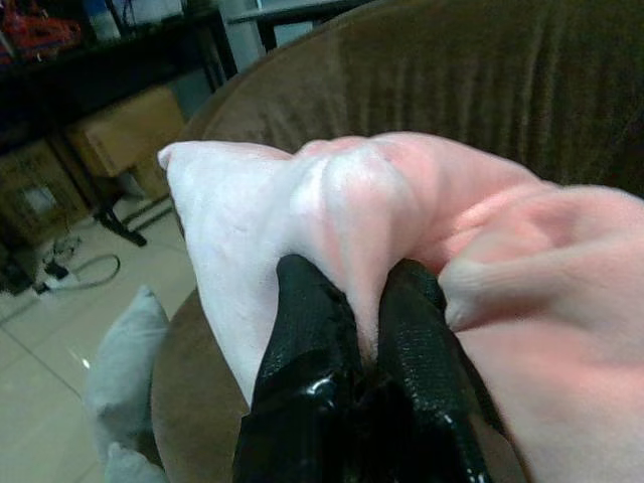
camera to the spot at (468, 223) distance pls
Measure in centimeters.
10.0

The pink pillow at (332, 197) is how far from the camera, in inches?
3.3

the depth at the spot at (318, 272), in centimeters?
7.8

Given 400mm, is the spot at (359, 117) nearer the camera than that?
Nope

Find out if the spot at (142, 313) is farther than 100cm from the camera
Nope

